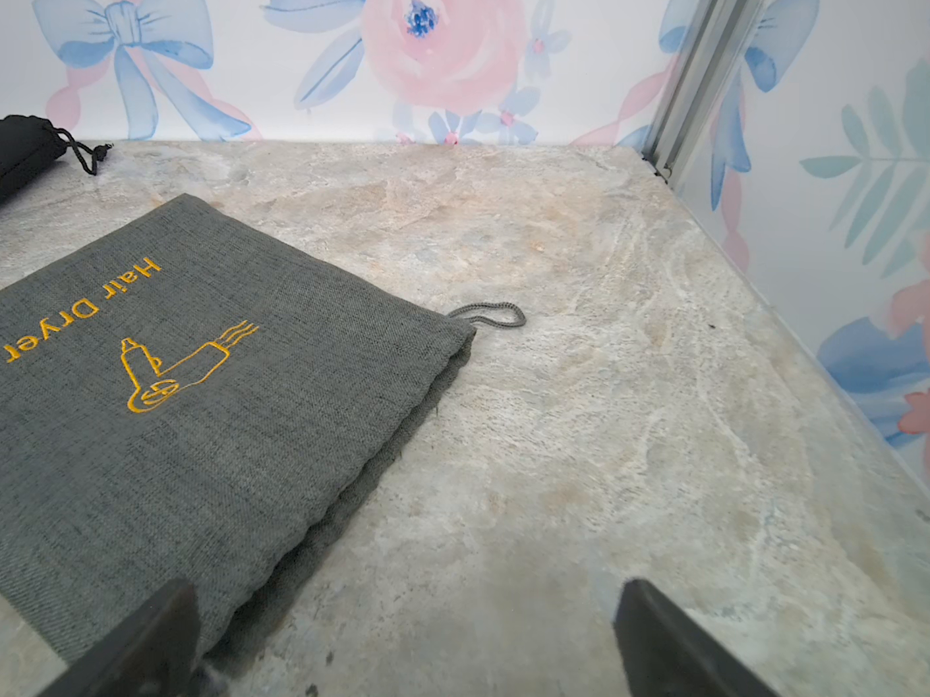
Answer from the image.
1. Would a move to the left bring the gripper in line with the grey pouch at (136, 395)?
yep
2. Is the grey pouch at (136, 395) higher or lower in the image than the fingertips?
higher
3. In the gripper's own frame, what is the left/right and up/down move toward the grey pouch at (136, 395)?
5.7 in to the left, 1.3 in down
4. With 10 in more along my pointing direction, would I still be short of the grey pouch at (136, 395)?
nope
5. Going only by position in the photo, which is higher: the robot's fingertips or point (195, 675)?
the robot's fingertips
